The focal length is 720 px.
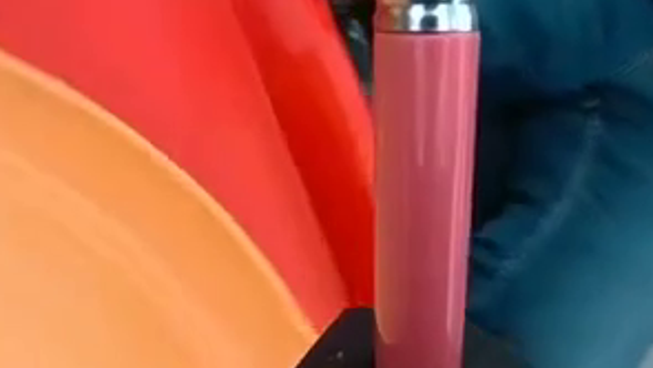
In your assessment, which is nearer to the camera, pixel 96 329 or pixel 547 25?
pixel 96 329

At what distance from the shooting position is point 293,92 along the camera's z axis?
223 millimetres

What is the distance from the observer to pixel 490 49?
0.65m

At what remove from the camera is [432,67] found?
71 millimetres

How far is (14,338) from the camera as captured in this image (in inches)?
6.17

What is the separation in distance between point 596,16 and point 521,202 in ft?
0.61

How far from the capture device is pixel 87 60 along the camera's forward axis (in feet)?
0.64

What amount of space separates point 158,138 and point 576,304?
486 millimetres

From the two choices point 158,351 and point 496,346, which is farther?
point 158,351

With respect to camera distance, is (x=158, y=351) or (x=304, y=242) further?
(x=304, y=242)

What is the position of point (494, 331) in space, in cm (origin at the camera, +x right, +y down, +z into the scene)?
(13.8, 12.1, 58.2)

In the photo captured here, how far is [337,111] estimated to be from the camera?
0.22 m

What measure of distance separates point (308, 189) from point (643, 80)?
61.0 cm

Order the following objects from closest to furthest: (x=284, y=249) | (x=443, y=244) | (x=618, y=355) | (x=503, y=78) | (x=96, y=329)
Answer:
(x=443, y=244) → (x=96, y=329) → (x=284, y=249) → (x=618, y=355) → (x=503, y=78)

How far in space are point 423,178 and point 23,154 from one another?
11.7 centimetres

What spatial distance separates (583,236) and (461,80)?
600 mm

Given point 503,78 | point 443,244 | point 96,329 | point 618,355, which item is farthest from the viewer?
point 503,78

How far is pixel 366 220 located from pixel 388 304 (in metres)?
0.14

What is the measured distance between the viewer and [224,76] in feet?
0.71

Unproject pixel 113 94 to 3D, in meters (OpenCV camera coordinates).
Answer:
(-0.058, -0.024, 0.197)

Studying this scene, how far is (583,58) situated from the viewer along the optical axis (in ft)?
2.24

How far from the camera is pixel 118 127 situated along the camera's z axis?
163 mm

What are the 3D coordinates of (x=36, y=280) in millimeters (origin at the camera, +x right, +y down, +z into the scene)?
(-65, 22, 160)
